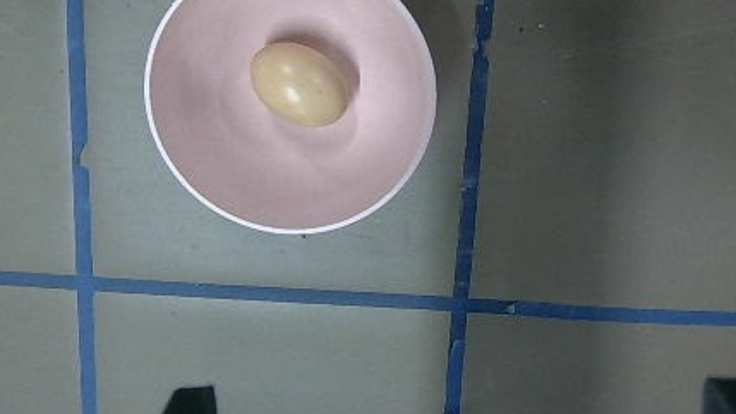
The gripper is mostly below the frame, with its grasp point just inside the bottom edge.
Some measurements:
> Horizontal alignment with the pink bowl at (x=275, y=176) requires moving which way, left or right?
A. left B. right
A
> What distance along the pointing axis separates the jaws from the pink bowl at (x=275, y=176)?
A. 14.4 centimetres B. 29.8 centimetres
B
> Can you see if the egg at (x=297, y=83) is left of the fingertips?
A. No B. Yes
B
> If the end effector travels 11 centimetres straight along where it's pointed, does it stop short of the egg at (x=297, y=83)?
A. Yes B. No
A
